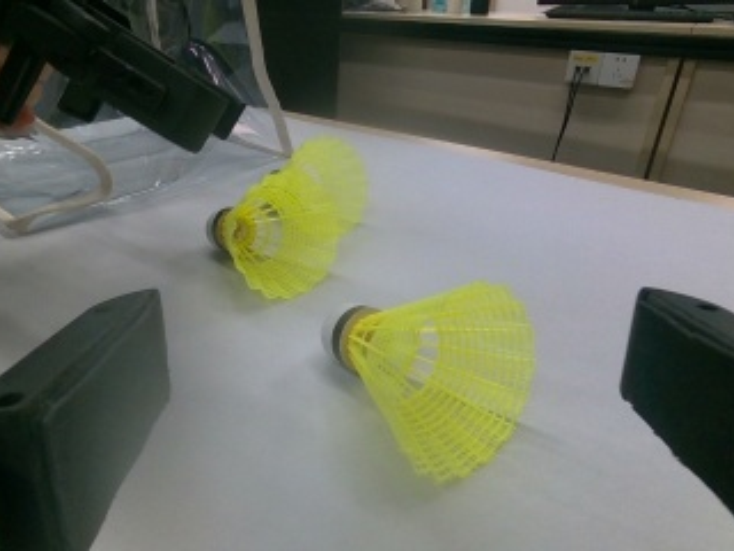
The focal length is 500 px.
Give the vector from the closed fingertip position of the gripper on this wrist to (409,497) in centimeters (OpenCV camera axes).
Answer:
(0.9, 6.2, 4.6)

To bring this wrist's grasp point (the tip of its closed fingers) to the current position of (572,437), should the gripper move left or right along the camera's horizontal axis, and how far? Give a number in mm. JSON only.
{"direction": "right", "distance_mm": 69}

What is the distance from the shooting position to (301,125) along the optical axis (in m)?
0.573

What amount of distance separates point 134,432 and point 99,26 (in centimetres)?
14.1

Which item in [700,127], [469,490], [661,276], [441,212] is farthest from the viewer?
[700,127]

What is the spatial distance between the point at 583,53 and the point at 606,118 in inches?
7.31

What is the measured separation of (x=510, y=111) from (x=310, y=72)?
645mm

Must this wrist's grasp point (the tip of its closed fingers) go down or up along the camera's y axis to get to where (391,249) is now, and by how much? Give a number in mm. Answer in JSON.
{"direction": "up", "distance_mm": 25}

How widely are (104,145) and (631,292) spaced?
47.4cm

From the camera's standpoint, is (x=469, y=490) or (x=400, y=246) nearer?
(x=469, y=490)

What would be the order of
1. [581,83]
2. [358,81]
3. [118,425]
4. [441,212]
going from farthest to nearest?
[358,81], [581,83], [441,212], [118,425]

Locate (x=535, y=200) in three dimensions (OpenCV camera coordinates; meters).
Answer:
(0.128, -0.057, 0.383)

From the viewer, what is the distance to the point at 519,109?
1.539 metres

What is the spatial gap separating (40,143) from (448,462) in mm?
506

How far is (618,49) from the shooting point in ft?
4.347

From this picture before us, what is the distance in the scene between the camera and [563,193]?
0.397m

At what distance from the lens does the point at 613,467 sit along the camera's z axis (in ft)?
0.564

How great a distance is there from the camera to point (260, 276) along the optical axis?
266 millimetres

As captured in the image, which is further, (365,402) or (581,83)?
(581,83)

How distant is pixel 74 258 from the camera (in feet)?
0.946

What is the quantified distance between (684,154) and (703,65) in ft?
0.715

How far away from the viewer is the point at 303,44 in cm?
125.7

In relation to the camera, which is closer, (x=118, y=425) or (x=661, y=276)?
(x=118, y=425)

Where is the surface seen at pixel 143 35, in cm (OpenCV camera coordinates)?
(-16.4, -17.6, 35.8)

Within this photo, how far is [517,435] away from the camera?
0.601 ft

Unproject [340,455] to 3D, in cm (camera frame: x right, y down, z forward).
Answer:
(-0.9, 6.2, 17.2)

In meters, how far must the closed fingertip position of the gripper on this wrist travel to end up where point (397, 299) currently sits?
0.147
